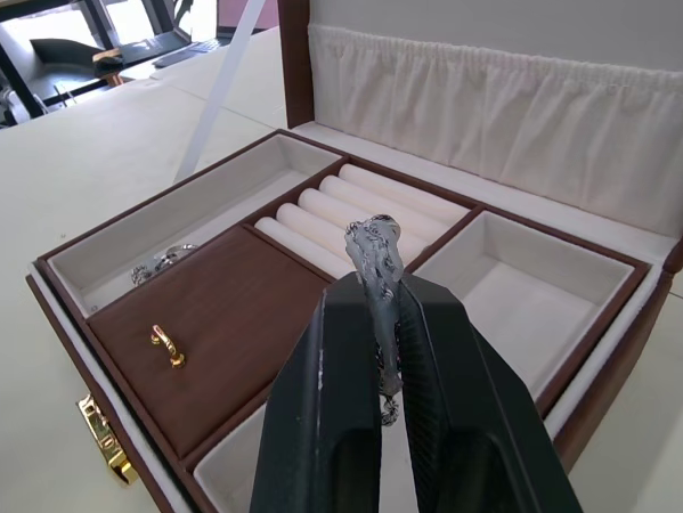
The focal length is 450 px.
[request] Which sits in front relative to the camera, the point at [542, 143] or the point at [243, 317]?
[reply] The point at [243, 317]
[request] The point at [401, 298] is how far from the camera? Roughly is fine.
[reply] 3 inches
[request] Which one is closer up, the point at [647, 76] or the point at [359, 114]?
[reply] The point at [647, 76]
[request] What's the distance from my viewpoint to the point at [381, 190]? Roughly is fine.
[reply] 9 inches
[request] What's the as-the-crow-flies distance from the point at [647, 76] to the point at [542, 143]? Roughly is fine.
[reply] 2 inches
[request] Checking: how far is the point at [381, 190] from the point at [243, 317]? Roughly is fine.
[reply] 4 inches
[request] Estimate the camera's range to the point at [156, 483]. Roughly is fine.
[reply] 5 inches
